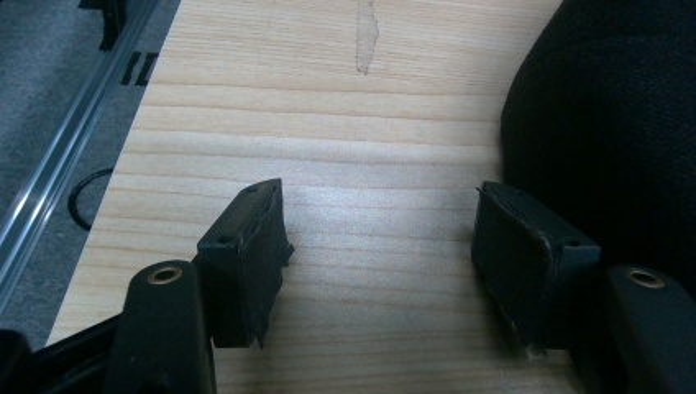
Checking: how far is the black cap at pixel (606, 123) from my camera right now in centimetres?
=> 8.1 centimeters.
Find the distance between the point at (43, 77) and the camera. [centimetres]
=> 100.5 centimeters.
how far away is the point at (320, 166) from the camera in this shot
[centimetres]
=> 12.0 centimeters.
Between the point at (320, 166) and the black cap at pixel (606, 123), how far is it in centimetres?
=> 7.9 centimeters.
